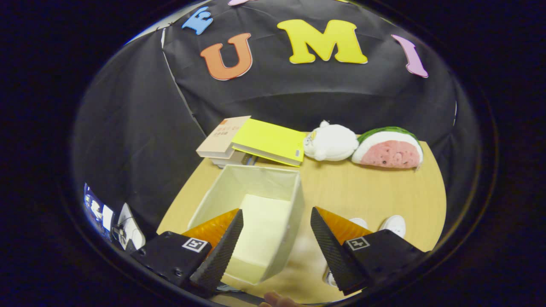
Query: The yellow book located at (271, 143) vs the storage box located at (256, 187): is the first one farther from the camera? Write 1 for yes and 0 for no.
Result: 1
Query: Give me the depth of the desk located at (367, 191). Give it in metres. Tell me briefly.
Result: About 0.340m from the camera.
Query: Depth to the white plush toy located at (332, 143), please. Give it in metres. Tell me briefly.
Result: About 0.411m from the camera.
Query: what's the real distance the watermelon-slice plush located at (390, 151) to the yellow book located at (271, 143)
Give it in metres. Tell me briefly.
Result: Close to 0.423m.
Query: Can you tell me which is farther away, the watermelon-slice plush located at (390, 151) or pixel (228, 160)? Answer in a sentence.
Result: It's pixel (228, 160).
